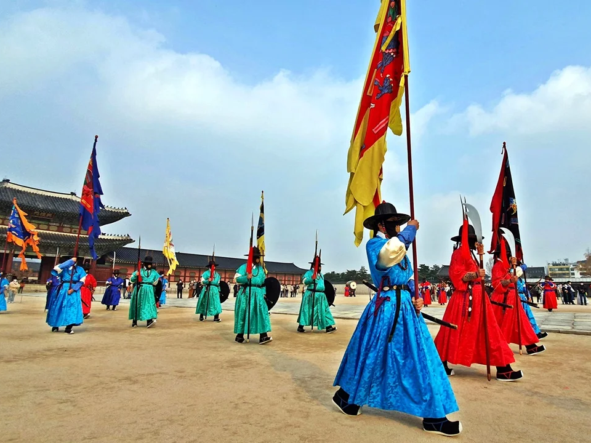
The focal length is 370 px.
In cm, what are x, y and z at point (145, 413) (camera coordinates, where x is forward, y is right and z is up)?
(326, -124, -161)

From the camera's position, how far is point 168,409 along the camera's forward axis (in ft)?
11.0

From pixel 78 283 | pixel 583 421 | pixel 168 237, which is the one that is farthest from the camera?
pixel 168 237

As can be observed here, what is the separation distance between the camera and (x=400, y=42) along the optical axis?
406cm

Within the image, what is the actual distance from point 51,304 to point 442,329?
8.84 meters

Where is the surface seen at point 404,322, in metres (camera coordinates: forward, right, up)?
(3.20, 0.97, -0.90)

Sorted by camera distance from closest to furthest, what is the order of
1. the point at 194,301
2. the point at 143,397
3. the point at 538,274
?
1. the point at 143,397
2. the point at 194,301
3. the point at 538,274

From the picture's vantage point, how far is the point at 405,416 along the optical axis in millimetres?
3158

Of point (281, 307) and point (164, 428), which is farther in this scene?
point (281, 307)

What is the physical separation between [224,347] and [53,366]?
2613mm

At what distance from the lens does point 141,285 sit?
34.4 ft

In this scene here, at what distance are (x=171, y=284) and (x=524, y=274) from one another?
40.7m

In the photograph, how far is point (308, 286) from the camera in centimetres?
977

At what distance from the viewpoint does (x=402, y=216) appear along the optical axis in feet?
11.2

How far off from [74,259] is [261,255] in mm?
4381

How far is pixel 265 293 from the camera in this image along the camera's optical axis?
798 centimetres

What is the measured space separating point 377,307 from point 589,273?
6998cm

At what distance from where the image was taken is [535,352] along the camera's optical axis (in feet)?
19.3

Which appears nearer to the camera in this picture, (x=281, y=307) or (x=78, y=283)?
(x=78, y=283)

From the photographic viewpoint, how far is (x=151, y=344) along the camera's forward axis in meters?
7.28

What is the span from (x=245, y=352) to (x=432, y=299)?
30.7 m

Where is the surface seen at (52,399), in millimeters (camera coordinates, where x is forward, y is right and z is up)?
(3711, -2251, -1663)

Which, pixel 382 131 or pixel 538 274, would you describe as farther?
pixel 538 274
